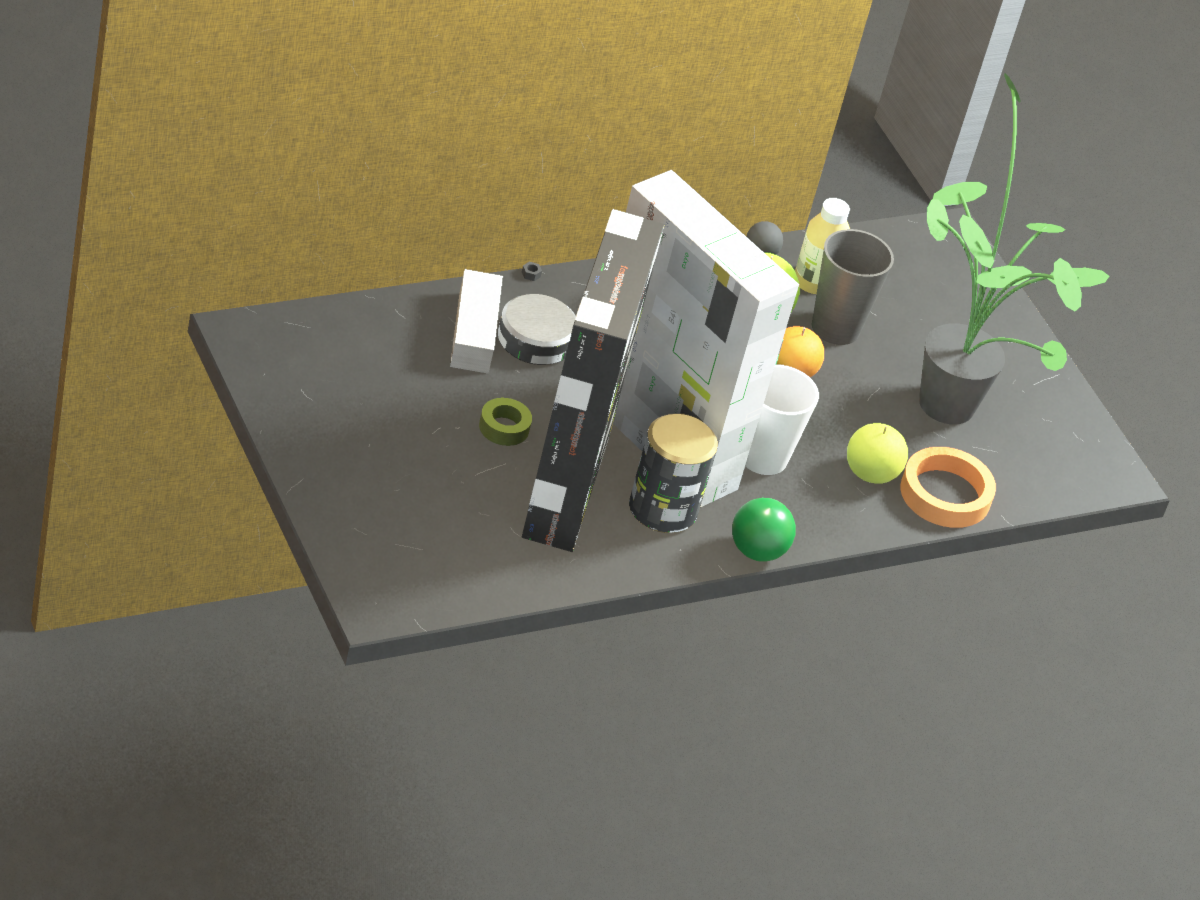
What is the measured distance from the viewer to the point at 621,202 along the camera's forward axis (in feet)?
14.948

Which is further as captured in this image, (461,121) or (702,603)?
(702,603)

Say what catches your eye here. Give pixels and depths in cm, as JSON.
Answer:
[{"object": "nut", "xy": [534, 270], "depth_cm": 408.7}, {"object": "box", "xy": [592, 379], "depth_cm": 361.7}]

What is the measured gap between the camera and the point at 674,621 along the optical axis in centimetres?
492.0

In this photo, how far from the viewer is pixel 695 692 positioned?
483.2 cm

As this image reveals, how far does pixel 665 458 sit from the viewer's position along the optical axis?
3752mm

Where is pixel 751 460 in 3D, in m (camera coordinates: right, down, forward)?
(0.163, 0.011, 3.909)

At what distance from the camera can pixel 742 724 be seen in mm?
4806

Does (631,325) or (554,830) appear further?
(554,830)

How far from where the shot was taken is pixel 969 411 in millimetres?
4023

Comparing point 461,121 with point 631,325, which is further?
point 461,121

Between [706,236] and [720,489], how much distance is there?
0.299 m

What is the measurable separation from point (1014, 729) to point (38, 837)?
1.323 meters

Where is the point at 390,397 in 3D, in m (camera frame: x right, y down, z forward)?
(-0.224, -0.056, 3.896)

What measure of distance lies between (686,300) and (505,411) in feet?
0.868

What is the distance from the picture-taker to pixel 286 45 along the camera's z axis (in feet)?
13.613

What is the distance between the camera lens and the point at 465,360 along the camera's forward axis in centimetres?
394.1

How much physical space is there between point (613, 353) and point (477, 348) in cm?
36.9
